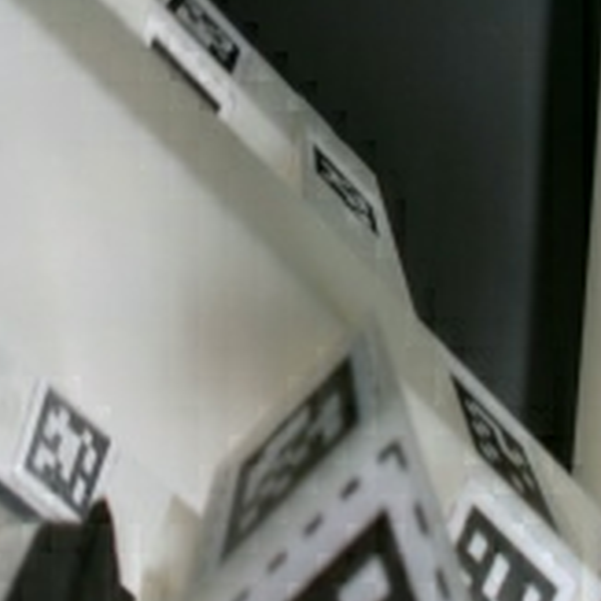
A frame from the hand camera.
- deeper object, the broad flat panel at (127, 252) vs the tagged cube at (366, 547): the broad flat panel
- pixel (455, 503) depth (from camera): 10 cm
- which farther pixel (366, 466) or pixel (444, 337): pixel (444, 337)
